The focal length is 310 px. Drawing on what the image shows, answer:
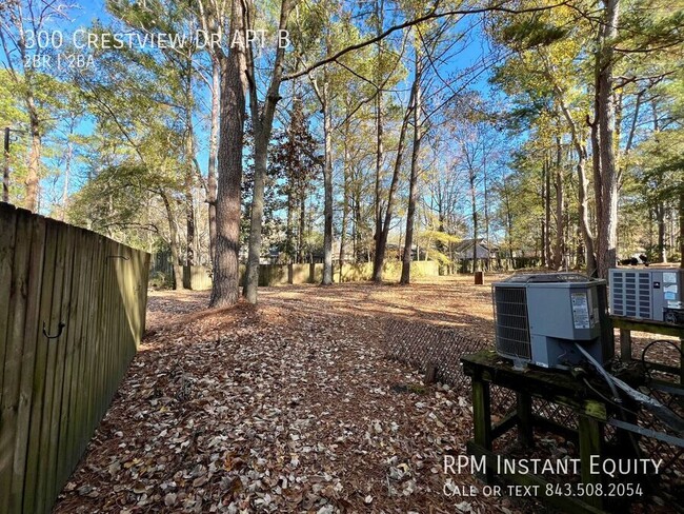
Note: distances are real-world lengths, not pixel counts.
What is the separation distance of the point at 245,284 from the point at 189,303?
2924 millimetres

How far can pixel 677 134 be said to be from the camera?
14031 mm

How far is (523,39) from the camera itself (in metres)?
5.57

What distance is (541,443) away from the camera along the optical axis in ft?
7.81

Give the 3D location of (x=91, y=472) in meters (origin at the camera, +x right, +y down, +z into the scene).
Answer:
(-1.63, 1.39, 2.02)

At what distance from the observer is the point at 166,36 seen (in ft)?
34.8

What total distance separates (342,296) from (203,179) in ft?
29.3

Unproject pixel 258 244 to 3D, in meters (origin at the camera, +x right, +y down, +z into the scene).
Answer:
(-1.62, -0.23, 6.03)

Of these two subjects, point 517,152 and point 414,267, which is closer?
point 517,152

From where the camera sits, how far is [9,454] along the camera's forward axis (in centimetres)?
124

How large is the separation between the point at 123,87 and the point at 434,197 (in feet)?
81.4

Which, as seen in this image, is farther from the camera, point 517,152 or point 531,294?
point 517,152

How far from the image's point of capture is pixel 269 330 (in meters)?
4.67

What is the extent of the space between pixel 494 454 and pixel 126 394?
3.18m

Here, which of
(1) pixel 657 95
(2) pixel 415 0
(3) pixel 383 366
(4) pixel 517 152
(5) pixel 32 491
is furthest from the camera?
(4) pixel 517 152

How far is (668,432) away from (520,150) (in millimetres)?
15855

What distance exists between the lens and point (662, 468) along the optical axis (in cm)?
206

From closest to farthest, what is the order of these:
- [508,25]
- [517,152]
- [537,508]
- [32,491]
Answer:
[32,491]
[537,508]
[508,25]
[517,152]

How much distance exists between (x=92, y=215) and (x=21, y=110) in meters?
4.40

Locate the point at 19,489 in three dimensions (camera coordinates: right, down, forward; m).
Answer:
(-1.38, 0.99, 1.33)

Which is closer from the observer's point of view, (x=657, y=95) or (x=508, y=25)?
(x=508, y=25)

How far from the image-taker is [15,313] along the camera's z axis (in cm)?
121

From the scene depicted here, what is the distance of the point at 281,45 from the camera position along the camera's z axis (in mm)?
5781
